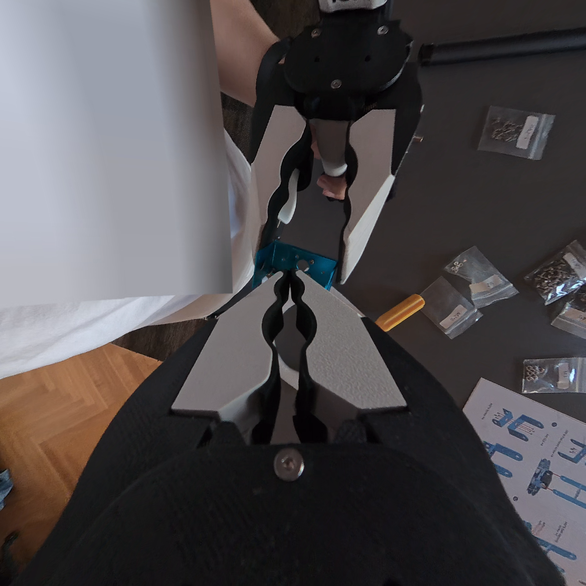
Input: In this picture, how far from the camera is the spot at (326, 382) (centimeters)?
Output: 7.1 cm
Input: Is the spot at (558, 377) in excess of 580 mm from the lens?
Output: no
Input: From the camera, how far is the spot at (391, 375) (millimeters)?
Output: 73 mm
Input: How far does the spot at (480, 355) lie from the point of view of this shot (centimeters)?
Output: 27.7 cm
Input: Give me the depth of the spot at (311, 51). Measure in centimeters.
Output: 15.2 cm
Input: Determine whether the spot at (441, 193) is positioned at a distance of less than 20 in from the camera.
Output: yes
